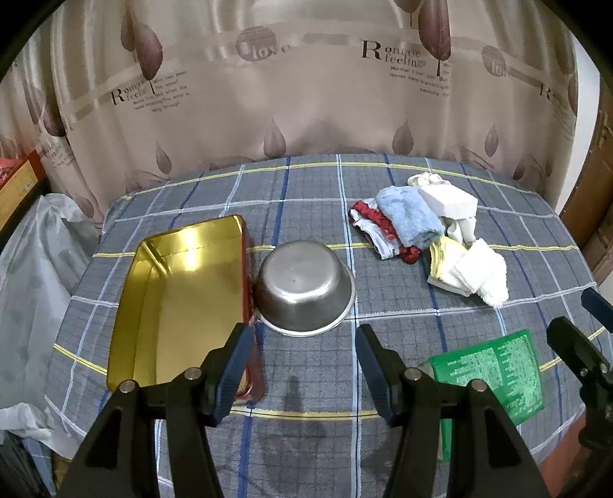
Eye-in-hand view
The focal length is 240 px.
Can you measure the point at [144, 107] to the point at [362, 303]?
A) 57.7 centimetres
B) 257.8 centimetres
C) 121.9 centimetres
D) 27.3 centimetres
Answer: A
how far away is the point at [144, 107] from the camera in this shot
A) 34.1 centimetres
B) 20.5 centimetres
Answer: A
What's the depth of the point at [173, 235] in this frame?
A) 49.2 centimetres
B) 12.8 centimetres
C) 31.4 centimetres
D) 20.0 centimetres
Answer: C
how much further is the point at [269, 415] than the point at [448, 397] from the cam
A) 56.7 centimetres
B) 118.7 centimetres
C) 27.1 centimetres
D) 12.9 centimetres
Answer: D
Estimate the distance from the camera to the point at [485, 262].
A) 31.7 centimetres
B) 22.4 centimetres
Answer: B
Under 10 centimetres from the camera, the point at [362, 303]?
A) Yes
B) No
Answer: B
